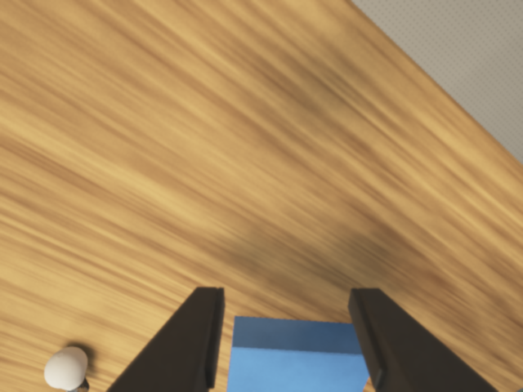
How do I reposition the tool tip sideways and up or down so it's aimed at the box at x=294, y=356?
right by 0.4 inches, down by 2.9 inches
Pick whichever of the bulb and point x=248, y=24 is closer to the fingertips.
point x=248, y=24
How much more must the gripper move forward for its fingers to be level with the box?
around 1.1 inches
What planar move lines the claw up with point x=62, y=318, no forward motion?
left by 5.1 inches, down by 2.7 inches
